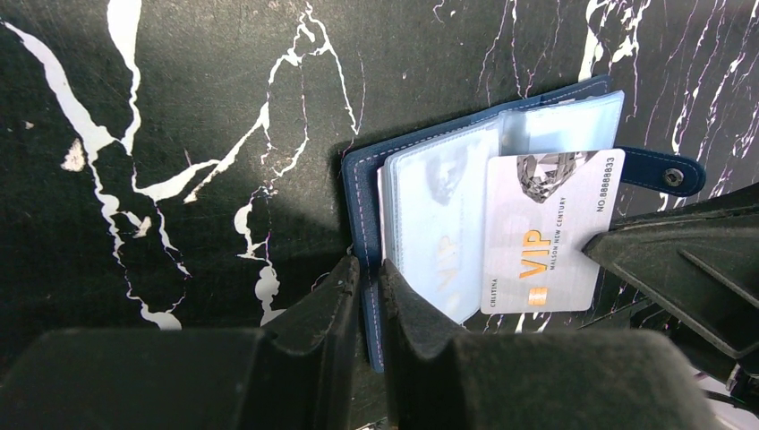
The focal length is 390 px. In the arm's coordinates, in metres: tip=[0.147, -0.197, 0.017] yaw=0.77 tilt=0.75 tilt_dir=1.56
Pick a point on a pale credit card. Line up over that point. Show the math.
Pale credit card: pixel (551, 190)
Spot straight below the gripper: (366, 264)
Gap right in the picture ≈ 0.080 m
Gap up in the picture ≈ 0.022 m
Picture right, in the arm's axes = (cos(yaw), sin(yaw)) = (cos(0.77), sin(0.77)) = (0.718, 0.696)
Picture up, in the arm's axes = (-sin(yaw), cos(yaw)) = (-0.696, 0.718)
Move = gap right * picture right + gap up * picture up = 0.080 * (0.718, 0.696) + 0.022 * (-0.696, 0.718) = (0.042, 0.071) m
Goal = tip + move = (0.147, -0.197) + (0.042, 0.071) = (0.189, -0.126) m
Length of the move = sqrt(0.042^2 + 0.071^2) = 0.082 m
Lined up before the move (within 0.02 m)? 0.082 >= 0.02, so no
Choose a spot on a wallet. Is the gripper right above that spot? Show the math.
Wallet: pixel (646, 165)
Spot straight below the gripper: (366, 264)
Gap right in the picture ≈ 0.169 m
Gap up in the picture ≈ 0.021 m
Picture right, in the arm's axes = (cos(yaw), sin(yaw)) = (cos(0.77), sin(0.77)) = (0.718, 0.696)
Picture up, in the arm's axes = (-sin(yaw), cos(yaw)) = (-0.696, 0.718)
Move = gap right * picture right + gap up * picture up = 0.169 * (0.718, 0.696) + 0.021 * (-0.696, 0.718) = (0.107, 0.133) m
Goal = tip + move = (0.147, -0.197) + (0.107, 0.133) = (0.254, -0.064) m
Length of the move = sqrt(0.107^2 + 0.133^2) = 0.171 m
Lined up (within 0.02 m)? 0.171 >= 0.02, so no
